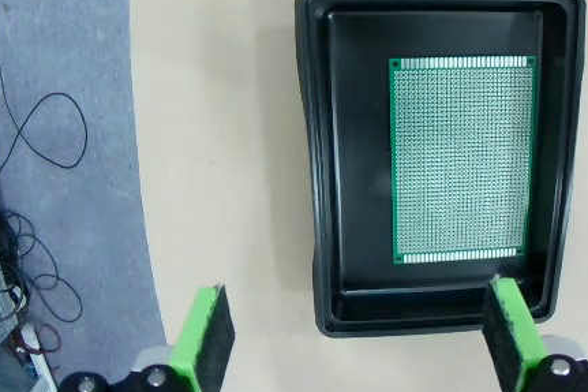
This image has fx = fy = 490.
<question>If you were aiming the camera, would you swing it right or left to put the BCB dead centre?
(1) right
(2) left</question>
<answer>1</answer>
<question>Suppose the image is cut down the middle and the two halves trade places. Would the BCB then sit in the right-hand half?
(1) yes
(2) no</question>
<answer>2</answer>
